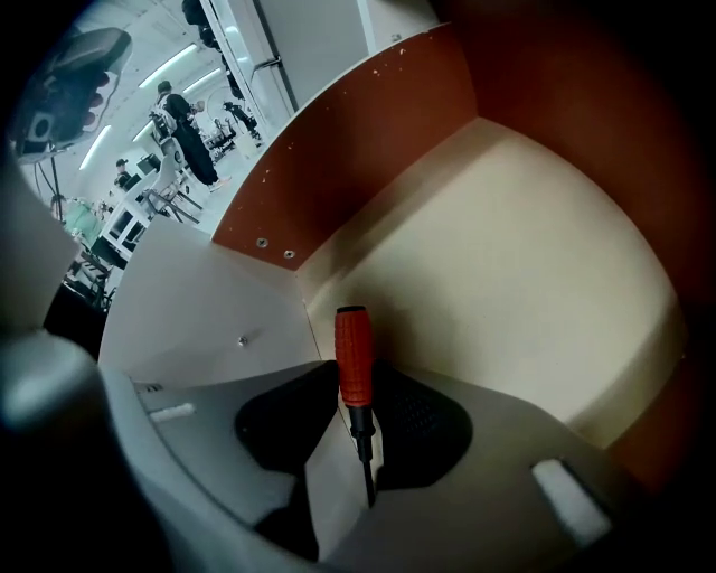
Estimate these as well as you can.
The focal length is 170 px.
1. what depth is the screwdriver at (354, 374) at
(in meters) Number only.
0.094
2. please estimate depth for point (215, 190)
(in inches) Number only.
66.8
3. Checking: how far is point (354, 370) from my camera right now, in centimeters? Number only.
9.4
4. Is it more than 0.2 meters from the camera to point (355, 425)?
no
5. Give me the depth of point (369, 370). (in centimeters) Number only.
9.6
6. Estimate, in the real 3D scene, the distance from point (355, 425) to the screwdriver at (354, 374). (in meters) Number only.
0.037
